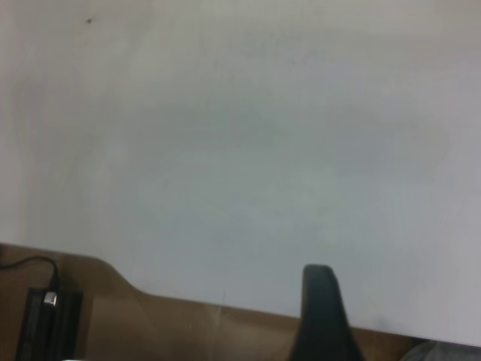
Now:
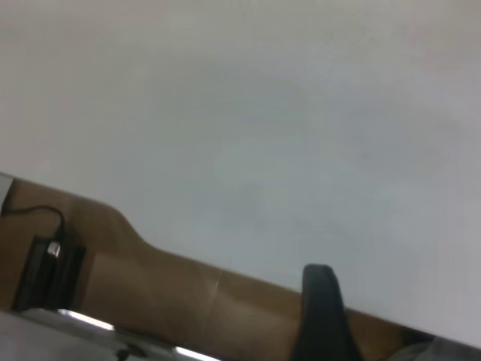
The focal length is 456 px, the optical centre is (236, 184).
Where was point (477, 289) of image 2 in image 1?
[471, 289]
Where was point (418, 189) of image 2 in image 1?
[398, 197]
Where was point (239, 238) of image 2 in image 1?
[230, 272]
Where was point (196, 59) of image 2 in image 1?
[164, 98]
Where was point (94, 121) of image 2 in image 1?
[71, 174]
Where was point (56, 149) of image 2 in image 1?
[37, 207]
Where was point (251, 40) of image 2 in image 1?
[215, 73]
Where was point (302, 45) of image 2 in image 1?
[266, 71]
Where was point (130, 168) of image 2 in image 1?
[113, 217]
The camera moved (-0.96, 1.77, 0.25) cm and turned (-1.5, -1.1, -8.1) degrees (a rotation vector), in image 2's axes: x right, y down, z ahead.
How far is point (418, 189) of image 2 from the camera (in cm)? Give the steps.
In image 1: (398, 197)
Lens distortion: small
Without the rotation = (398, 197) rotated by (1.5, 1.1, 8.1) degrees = (405, 209)
Shift in y = 209 - 189 = 20 px
Pixels from centre = 209 - 184 = 25 px
Depth = (focal length * move down - pixels from centre * move ahead) / shift = (456 * 1.77 - 25 * 0.25) / 20 = (807.12 - 6.25) / 20 = 800.87 / 20 = 40.0 cm
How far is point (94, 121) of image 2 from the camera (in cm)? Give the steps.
In image 1: (71, 174)
Lens distortion: small
Without the rotation = (71, 174) rotated by (1.5, 1.1, 8.1) degrees = (84, 140)
Shift in y = 140 - 121 = 19 px
Pixels from centre = 140 - 184 = -44 px
Depth = (focal length * move down - pixels from centre * move ahead) / shift = (456 * 1.77 - (-44) * 0.25) / 19 = (807.12 - (-11)) / 19 = 818.12 / 19 = 43.1 cm
